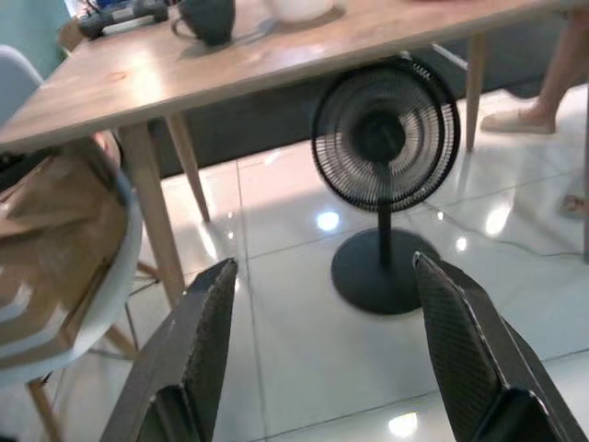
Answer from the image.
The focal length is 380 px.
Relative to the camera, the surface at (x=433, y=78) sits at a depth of 72.7 centimetres.
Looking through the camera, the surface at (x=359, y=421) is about 82.0 centimetres away.
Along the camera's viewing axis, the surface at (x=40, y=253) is 58.2 centimetres out.
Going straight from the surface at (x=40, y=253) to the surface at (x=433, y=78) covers 75.3 centimetres.
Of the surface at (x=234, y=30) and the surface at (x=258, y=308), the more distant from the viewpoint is the surface at (x=258, y=308).
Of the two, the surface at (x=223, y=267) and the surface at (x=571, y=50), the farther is the surface at (x=571, y=50).
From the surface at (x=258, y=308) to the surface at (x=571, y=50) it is 122.7 centimetres.
